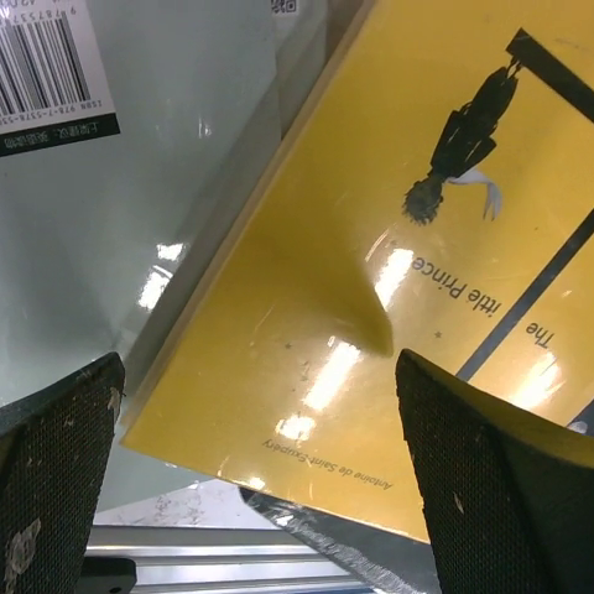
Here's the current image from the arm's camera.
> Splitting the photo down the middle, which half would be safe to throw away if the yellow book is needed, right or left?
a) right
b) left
b)
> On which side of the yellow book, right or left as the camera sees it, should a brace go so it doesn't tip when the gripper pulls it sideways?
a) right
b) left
b)
